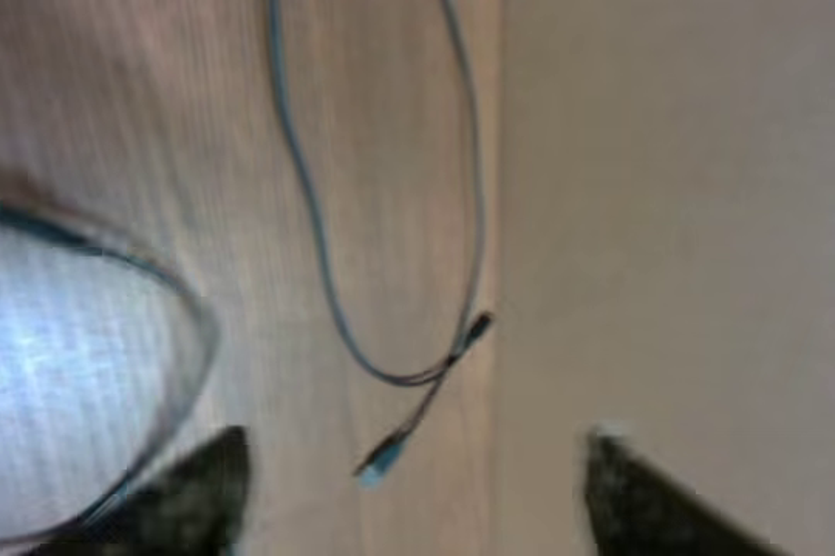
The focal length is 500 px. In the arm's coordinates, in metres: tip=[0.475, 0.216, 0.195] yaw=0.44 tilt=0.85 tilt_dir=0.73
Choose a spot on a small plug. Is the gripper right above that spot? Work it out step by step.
Small plug: pixel (373, 468)
Going straight down, the gripper lands at: (100, 279)
Offset right in the picture: about 0.155 m
Offset up in the picture: about -0.173 m
Picture right, in the arm's axes = (cos(yaw), sin(yaw)) = (cos(0.44), sin(0.44)) = (0.905, 0.426)
Picture up, in the arm's axes = (-sin(yaw), cos(yaw)) = (-0.426, 0.905)
Move = offset right * picture right + offset up * picture up = 0.155 * (0.905, 0.426) + (-0.173) * (-0.426, 0.905) = (0.214, -0.091) m
Goal = tip + move = (0.475, 0.216) + (0.214, -0.091) = (0.689, 0.125) m
Distance to move = sqrt(0.214^2 + (-0.091)^2) = 0.233 m
Lined up (within 0.02 m)? 0.233 >= 0.02, so no
